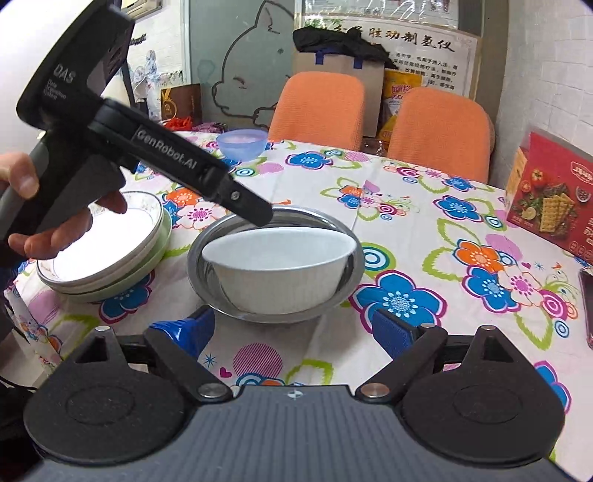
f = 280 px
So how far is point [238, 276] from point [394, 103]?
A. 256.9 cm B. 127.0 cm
B
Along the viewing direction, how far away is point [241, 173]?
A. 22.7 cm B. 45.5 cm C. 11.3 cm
B
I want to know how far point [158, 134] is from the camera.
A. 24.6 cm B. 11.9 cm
B
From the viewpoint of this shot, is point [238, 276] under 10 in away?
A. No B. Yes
B
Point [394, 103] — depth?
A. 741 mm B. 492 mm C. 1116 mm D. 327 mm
C
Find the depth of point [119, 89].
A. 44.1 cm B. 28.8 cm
A
